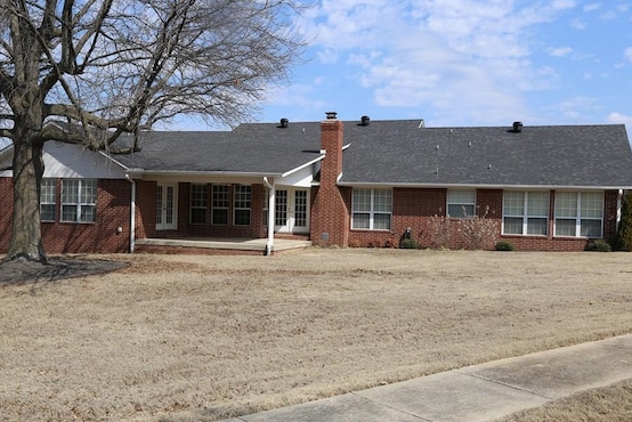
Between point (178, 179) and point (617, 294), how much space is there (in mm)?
15927

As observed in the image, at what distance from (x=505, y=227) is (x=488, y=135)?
5750mm

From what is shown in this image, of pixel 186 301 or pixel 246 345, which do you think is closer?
pixel 246 345

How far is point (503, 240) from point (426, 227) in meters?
2.93

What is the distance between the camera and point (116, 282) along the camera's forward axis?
52.2ft

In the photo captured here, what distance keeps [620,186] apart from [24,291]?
64.3ft

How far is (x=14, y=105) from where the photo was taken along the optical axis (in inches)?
675

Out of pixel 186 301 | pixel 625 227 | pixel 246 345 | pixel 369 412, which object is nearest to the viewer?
pixel 369 412

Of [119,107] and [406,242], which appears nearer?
[119,107]

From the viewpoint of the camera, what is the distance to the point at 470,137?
29383 millimetres

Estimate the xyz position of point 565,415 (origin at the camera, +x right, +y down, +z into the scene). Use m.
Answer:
(2.19, 1.80, 5.84)

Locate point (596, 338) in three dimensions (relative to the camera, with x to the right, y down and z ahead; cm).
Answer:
(382, 174, 909)

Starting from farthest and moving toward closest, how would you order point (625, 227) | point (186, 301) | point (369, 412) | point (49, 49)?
point (625, 227)
point (49, 49)
point (186, 301)
point (369, 412)

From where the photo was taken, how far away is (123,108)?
15.4 meters

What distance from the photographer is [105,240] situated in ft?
80.5

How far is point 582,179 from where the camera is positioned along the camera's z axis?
24.4 metres

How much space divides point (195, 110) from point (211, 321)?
21.4 ft

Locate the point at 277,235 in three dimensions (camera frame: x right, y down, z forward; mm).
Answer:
(-1552, 996, 26830)

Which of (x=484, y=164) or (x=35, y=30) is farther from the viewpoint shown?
(x=484, y=164)

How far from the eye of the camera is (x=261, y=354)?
29.9 ft

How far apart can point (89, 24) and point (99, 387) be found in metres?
10.4

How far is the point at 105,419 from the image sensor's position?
6488 millimetres

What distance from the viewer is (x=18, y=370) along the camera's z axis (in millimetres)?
8690
